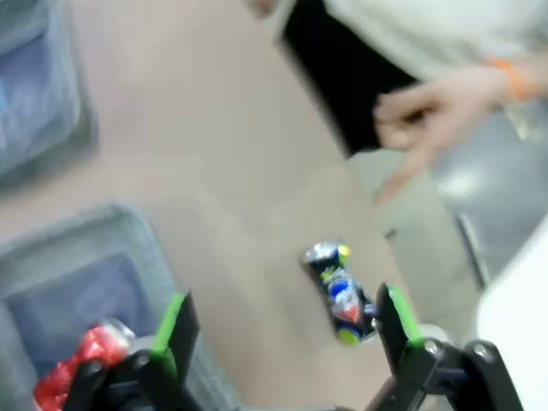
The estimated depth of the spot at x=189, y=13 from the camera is 420 mm.
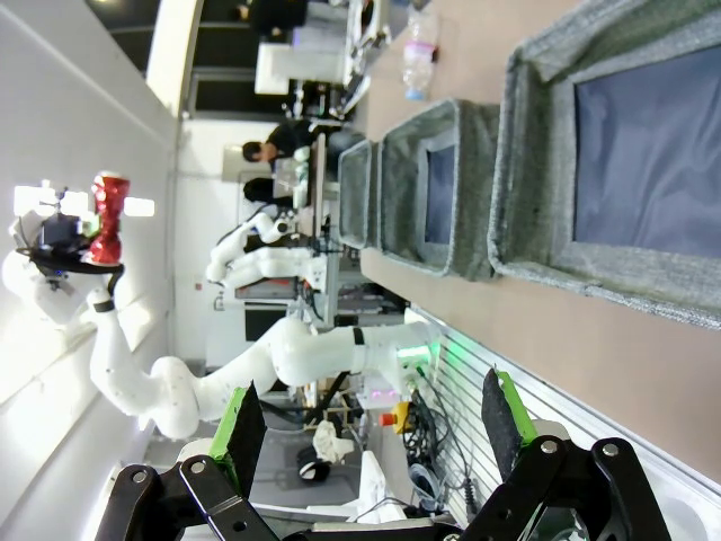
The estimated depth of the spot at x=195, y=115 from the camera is 5654 mm.
